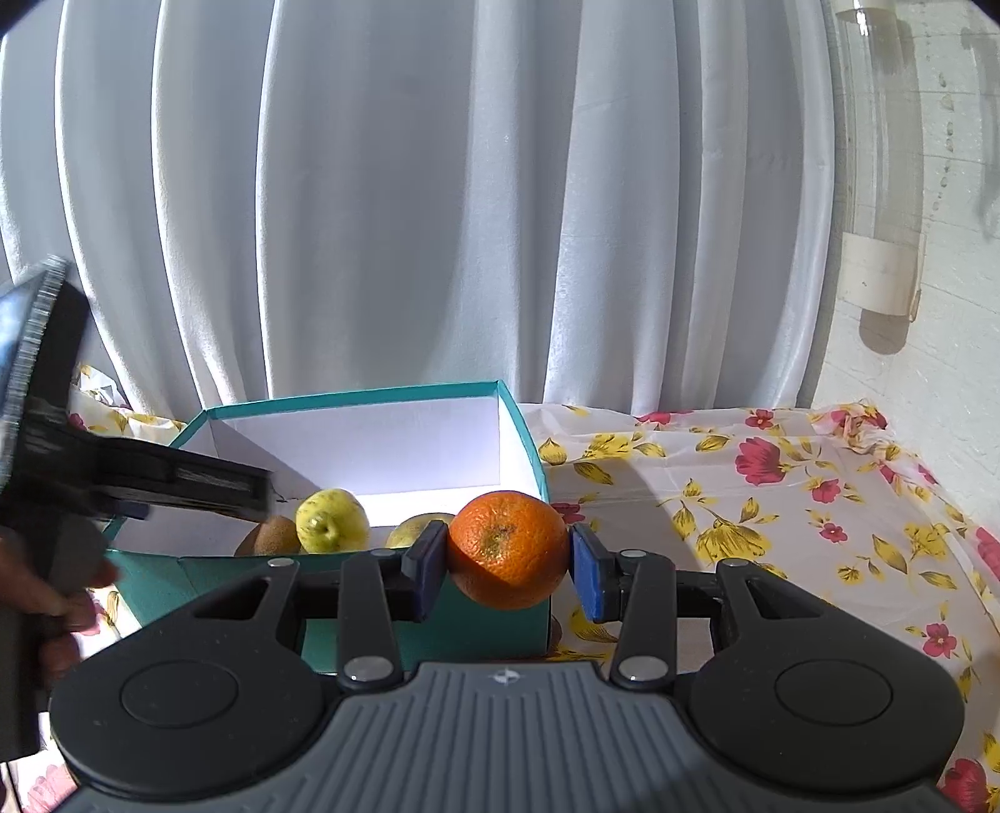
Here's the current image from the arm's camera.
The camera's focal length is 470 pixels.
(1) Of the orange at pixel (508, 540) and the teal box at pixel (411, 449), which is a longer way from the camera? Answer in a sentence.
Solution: Of the orange at pixel (508, 540) and the teal box at pixel (411, 449), the one with the larger depth is the teal box.
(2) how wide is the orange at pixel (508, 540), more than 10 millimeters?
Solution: Yes.
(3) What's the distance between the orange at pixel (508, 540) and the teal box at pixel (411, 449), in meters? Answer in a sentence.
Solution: A straight line from the orange at pixel (508, 540) to the teal box at pixel (411, 449) would be 0.317 meters long.
